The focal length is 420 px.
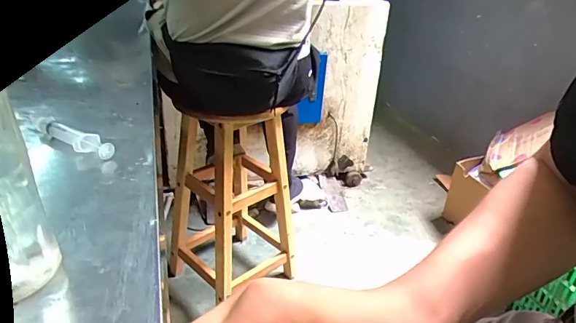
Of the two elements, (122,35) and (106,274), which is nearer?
(106,274)

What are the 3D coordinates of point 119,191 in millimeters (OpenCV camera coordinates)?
(-143, 26, 354)

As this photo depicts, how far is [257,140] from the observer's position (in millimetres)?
1650

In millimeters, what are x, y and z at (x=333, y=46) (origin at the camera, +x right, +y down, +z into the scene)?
(166, -422, 1514)

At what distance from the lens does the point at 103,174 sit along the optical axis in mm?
386

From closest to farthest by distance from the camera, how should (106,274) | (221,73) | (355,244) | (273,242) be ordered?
(106,274), (221,73), (273,242), (355,244)

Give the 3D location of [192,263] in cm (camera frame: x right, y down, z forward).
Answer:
(-28.0, 29.9, 121.1)

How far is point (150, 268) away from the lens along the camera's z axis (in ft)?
0.907

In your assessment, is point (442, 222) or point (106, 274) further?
point (442, 222)

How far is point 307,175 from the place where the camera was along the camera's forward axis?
1.806 m

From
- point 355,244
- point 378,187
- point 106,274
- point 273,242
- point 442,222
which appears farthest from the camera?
point 378,187

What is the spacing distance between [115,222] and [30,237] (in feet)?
0.190

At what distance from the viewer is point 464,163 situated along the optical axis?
1.585 metres

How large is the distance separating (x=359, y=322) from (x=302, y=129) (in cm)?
151.6

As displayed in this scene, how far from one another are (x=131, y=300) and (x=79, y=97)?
386mm

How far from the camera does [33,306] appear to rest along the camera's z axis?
0.249 metres

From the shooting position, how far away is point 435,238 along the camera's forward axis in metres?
1.598

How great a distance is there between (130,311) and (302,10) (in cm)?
71.9

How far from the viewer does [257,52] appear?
0.829 metres

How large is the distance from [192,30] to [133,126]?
0.353 meters

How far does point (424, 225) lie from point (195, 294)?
3.047 ft

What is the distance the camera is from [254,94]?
32.94 inches

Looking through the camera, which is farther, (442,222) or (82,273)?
(442,222)
